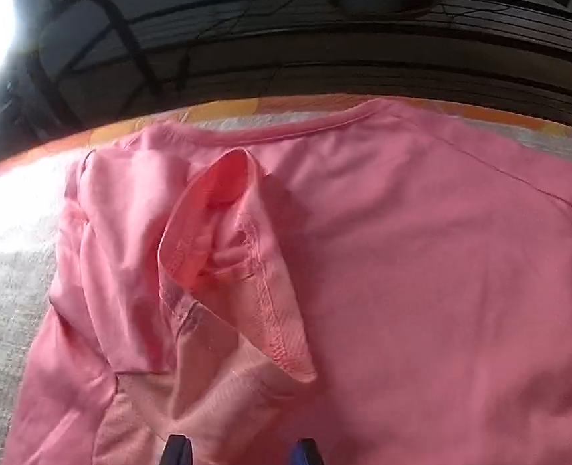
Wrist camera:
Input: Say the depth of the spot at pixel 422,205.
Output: 19.1 centimetres
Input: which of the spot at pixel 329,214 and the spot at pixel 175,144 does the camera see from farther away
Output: The spot at pixel 175,144
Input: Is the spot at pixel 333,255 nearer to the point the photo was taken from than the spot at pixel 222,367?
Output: No
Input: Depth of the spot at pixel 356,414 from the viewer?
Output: 13.4 centimetres
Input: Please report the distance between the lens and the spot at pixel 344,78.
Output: 87.8 centimetres
